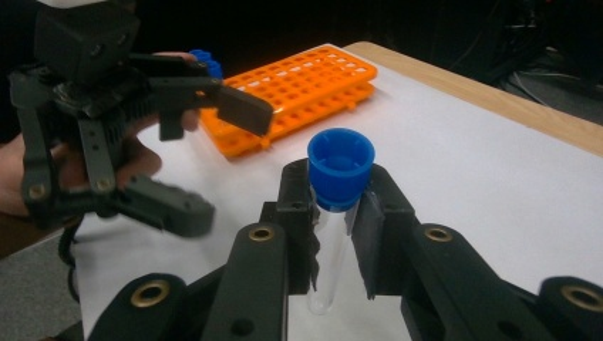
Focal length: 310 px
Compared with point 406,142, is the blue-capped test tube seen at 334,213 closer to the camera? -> yes
